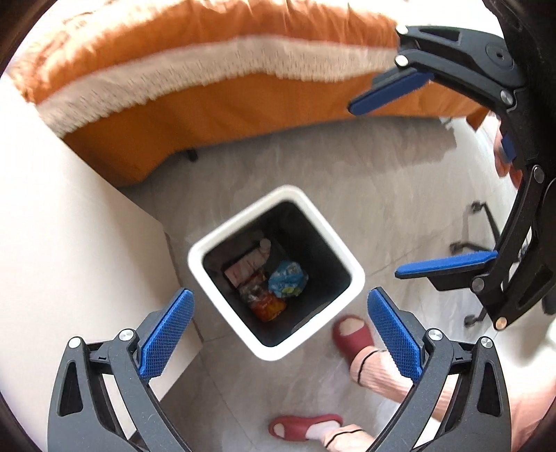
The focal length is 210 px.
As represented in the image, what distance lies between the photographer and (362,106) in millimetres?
110

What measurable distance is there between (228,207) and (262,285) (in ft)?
0.854

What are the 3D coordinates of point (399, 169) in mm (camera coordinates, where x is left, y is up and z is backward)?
(-486, 252, -730)

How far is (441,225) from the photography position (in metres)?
0.698

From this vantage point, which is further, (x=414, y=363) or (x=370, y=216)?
(x=370, y=216)

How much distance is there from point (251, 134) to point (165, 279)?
0.436 metres

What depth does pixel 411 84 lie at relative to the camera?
0.269ft

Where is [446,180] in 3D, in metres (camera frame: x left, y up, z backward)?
(-0.799, 0.246, -0.765)

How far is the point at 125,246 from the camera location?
273 mm

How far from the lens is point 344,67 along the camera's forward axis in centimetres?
32.7

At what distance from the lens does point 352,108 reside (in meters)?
0.113

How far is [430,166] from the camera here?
2.513 feet

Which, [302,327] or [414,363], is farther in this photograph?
[302,327]

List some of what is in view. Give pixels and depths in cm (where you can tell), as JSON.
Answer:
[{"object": "white cabinet", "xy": [52, 226]}, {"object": "orange bedspread", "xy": [209, 104], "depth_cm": 37.5}]

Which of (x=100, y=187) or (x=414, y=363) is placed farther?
(x=100, y=187)

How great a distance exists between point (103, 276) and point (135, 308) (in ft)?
0.245

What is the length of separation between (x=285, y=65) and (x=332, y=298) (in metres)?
0.422

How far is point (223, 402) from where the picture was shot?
0.478 metres
